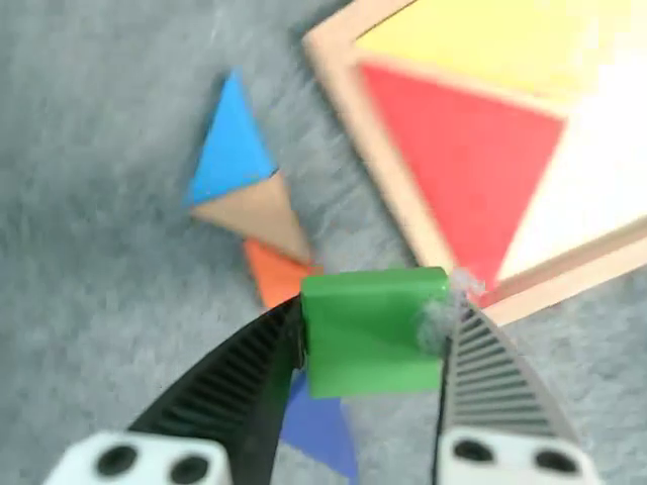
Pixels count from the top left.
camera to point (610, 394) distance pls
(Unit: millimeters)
Roughly 184 millimeters from the viewpoint.
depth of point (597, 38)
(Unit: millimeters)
Close to 134 millimeters.
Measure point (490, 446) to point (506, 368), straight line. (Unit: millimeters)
Around 24 millimeters, point to point.
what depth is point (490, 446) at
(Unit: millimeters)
About 72 millimeters from the camera.
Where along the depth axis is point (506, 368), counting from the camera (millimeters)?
I'd say 93 millimeters.
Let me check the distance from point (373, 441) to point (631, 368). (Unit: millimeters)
I get 109 millimeters.
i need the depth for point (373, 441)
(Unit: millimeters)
Estimated at 205 millimeters.
